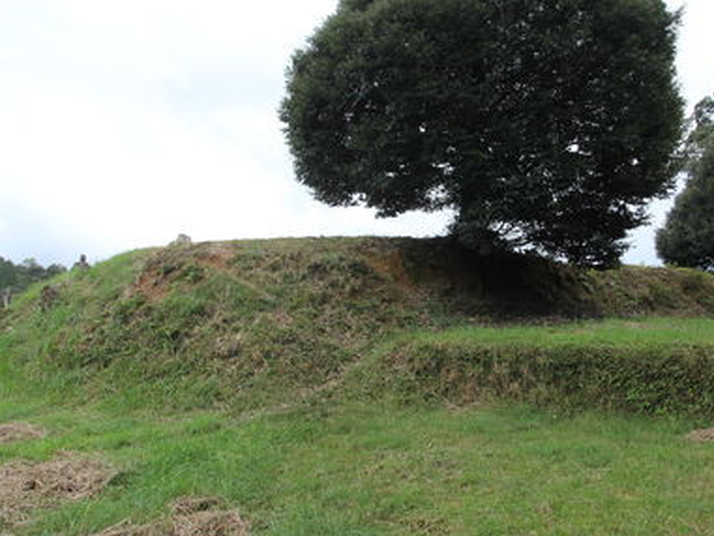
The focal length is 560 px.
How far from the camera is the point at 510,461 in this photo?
17.8 feet

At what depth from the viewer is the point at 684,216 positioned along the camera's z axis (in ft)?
60.3

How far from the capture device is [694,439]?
5.59m

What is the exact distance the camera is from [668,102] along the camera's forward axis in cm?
1031

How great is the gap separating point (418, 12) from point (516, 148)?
10.2 ft

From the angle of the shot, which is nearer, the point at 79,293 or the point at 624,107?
the point at 624,107

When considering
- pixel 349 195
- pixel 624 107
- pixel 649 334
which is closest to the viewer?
pixel 649 334

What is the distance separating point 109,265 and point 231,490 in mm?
11900

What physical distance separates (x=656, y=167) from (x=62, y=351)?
40.8 ft

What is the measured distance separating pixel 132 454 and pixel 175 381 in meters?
3.29

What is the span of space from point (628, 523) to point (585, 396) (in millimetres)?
3473

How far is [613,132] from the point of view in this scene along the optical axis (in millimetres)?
10132

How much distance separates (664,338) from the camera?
7282 mm

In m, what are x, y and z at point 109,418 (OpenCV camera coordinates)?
(-3.50, 2.16, 8.83)

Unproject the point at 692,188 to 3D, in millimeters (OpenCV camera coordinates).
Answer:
(11673, -2778, 18110)

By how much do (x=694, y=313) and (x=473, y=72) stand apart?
9377 millimetres

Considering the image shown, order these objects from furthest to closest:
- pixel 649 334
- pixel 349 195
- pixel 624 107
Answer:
pixel 349 195
pixel 624 107
pixel 649 334

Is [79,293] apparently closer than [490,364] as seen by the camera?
No

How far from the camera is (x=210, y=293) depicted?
11.6m

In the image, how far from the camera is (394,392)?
27.4 feet

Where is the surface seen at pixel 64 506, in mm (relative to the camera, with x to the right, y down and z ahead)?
(-2317, 1921, 5009)

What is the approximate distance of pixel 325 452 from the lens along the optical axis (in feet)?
20.7
